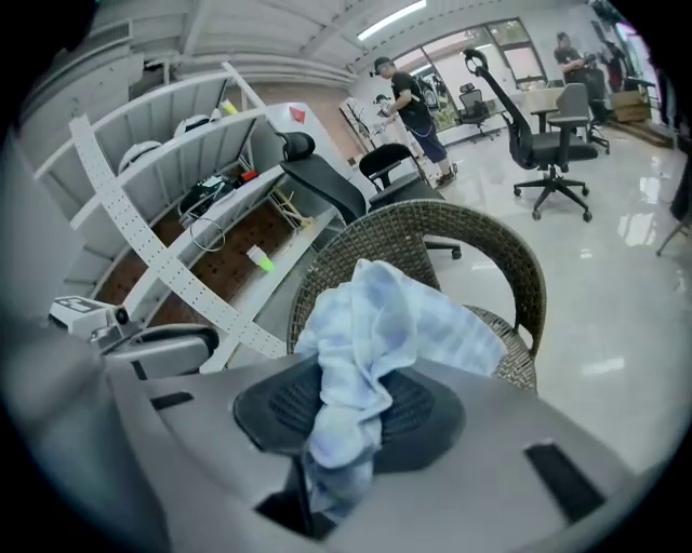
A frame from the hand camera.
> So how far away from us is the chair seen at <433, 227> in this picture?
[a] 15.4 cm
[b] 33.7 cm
b
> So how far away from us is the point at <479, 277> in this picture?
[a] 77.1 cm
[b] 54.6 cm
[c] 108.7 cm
a
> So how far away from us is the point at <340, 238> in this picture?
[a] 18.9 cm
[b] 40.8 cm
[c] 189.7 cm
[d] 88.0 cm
b
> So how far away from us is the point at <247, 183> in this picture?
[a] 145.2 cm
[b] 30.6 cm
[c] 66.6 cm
c
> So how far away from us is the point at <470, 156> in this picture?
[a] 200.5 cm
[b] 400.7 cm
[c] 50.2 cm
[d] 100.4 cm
a
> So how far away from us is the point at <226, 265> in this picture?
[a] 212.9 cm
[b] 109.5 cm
b
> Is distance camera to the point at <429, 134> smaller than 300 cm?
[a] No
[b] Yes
b
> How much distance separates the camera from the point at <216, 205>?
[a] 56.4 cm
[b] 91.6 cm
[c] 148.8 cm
a
